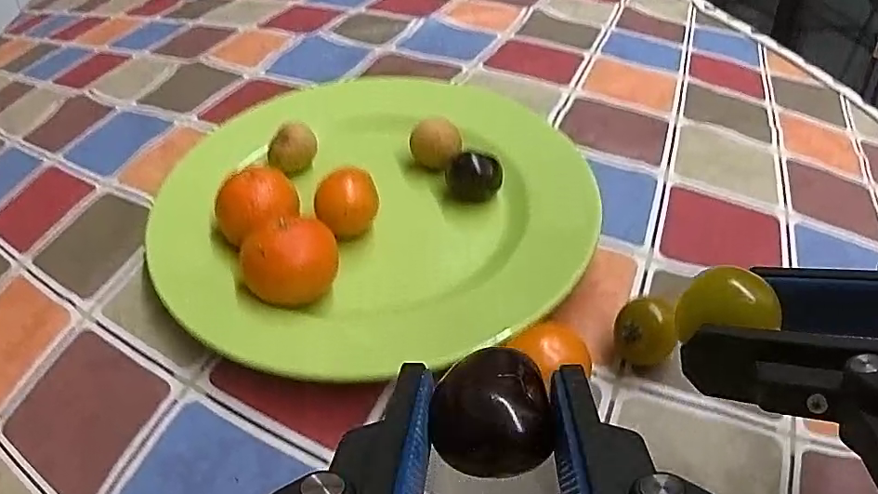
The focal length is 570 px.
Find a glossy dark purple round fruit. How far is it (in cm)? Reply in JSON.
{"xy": [493, 411], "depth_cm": 10.8}
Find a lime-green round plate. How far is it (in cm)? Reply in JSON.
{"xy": [498, 274], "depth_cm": 24.2}
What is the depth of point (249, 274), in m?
0.213
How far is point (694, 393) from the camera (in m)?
0.214
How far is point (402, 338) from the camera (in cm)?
20.9
